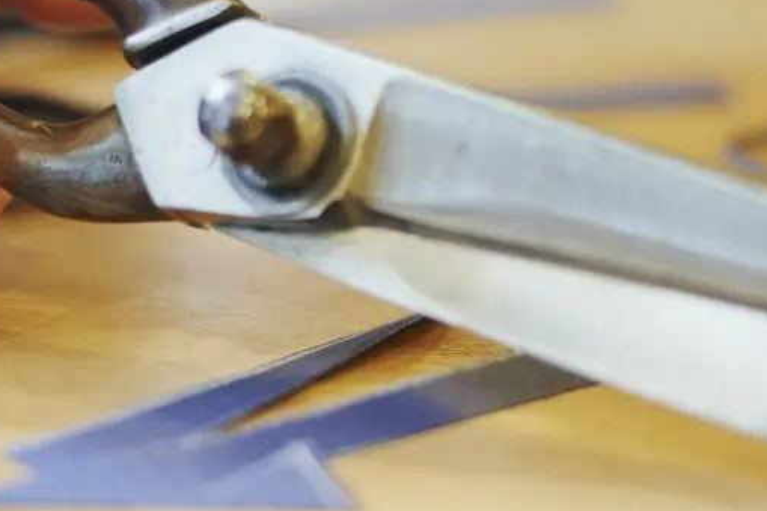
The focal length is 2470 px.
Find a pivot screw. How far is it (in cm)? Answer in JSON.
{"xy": [265, 128], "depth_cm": 38.0}
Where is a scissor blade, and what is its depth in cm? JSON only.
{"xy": [674, 231], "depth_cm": 36.8}
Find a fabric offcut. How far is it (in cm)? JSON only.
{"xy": [270, 451], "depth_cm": 39.0}
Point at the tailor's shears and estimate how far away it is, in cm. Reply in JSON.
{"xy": [470, 202], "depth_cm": 38.2}
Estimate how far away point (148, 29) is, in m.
0.40
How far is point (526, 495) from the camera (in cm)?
37.9
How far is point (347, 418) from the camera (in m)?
0.40
